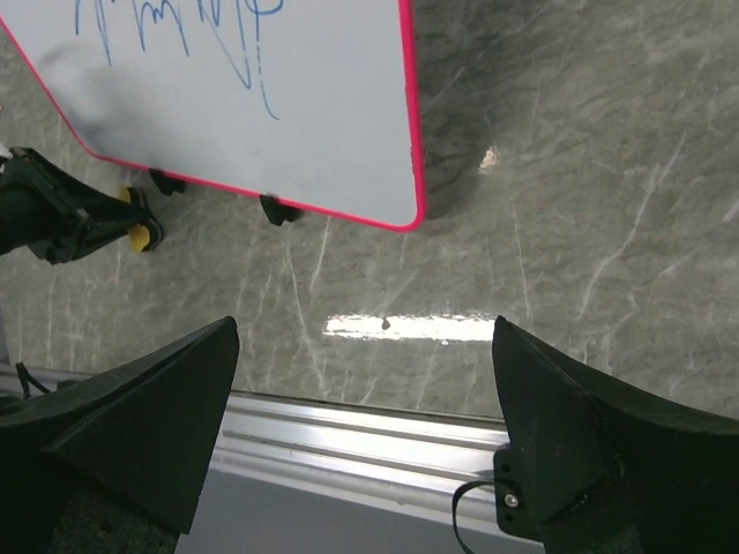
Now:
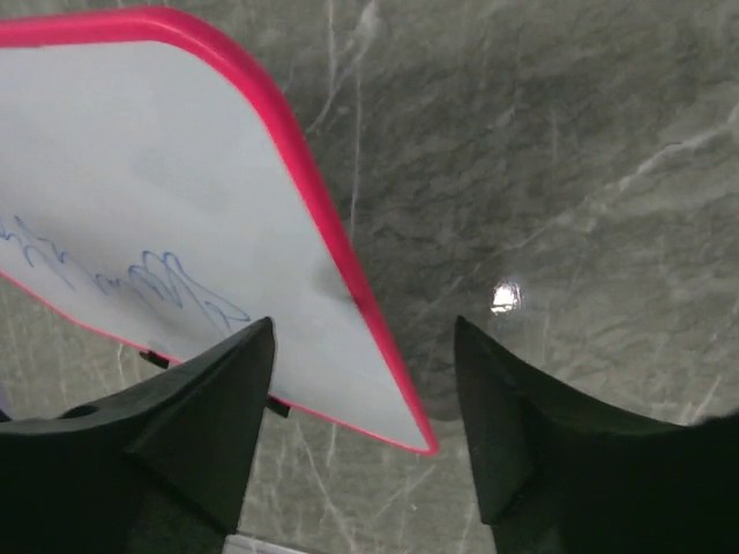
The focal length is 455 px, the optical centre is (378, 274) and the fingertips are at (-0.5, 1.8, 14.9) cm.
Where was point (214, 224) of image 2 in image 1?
out of view
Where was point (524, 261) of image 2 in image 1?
[522, 44]
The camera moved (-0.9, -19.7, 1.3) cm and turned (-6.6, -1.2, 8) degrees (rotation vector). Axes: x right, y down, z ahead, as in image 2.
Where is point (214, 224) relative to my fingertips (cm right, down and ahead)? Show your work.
Same point in image 1: out of view, so can't triangulate
Depth by eye ≈ 15.9 cm
Right of the camera = (x − centre x) × depth ÷ focal length = (214 − 378) × 15.9 ÷ 455 = -5.7 cm
Down from the camera = (y − centre y) × depth ÷ focal length = (224 − 274) × 15.9 ÷ 455 = -1.7 cm
Offset = (right, down, depth) − fingertips = (-5.7, -1.7, 15.9) − (-0.5, 1.8, 14.9) = (-5.2, -3.5, 1.0) cm
Between the fingers? no
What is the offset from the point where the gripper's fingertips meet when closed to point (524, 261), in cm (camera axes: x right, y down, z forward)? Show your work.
Same point in image 1: (522, 44)
Lens distortion: small
Corrected for the turn = (522, 44) rotated by (6.6, 1.2, -8) degrees = (503, -48)
Parallax in y = -48 − 261 = -309 px
Pixels from centre = -48 − 274 = -322 px
Depth = (focal length × move down − pixels from centre × move ahead) ÷ parallax = (455 × (-19.7) − (-322) × 1.3) ÷ (-309) = (-8963.5 − (-418.6)) ÷ (-309) = -8544.9 ÷ (-309) = 27.7 cm
Right of the camera = (x − centre x) × depth ÷ focal length = (524 − 378) × 27.7 ÷ 455 = 8.9 cm
Down from the camera = (y − centre y) × depth ÷ focal length = (261 − 274) × 27.7 ÷ 455 = -0.8 cm
Offset = (right, down, depth) − fingertips = (8.9, -0.8, 27.7) − (-0.5, 1.8, 14.9) = (9.4, -2.6, 12.8) cm
Between the fingers? no
